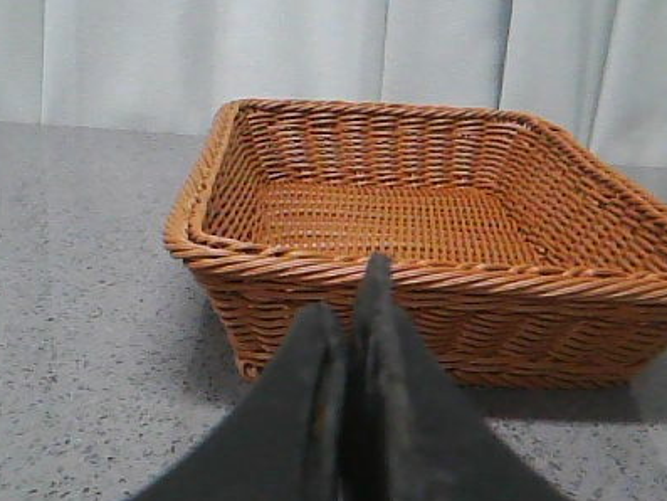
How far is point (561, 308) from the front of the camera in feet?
1.04

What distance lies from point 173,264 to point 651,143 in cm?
53.7

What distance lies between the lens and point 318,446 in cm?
8.7

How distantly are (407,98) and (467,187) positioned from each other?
0.19m

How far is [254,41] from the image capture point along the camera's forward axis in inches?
29.88

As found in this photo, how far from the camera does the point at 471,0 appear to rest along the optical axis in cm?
74.7

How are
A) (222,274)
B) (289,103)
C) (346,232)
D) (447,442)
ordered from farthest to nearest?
(289,103) > (346,232) > (222,274) > (447,442)

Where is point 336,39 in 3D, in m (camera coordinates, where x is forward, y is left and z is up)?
(0.757, -0.003, 0.197)

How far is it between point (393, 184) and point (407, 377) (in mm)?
531

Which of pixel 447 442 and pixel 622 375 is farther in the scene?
pixel 622 375

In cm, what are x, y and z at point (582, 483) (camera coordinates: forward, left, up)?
(30.5, -9.0, -8.3)

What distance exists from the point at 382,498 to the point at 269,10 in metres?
0.71

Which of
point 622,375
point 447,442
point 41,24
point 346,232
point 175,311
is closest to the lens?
point 447,442

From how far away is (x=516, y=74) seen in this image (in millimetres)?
765

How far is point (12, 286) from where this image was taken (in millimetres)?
436

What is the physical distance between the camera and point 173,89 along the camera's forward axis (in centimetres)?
77.5

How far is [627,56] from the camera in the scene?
77.1cm

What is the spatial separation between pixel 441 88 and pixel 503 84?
0.06m

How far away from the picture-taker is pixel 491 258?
48.3 cm

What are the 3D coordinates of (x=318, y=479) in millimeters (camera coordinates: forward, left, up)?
(81, 1, -22)

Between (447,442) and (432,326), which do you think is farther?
(432,326)

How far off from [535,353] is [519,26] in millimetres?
485

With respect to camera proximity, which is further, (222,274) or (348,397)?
(222,274)
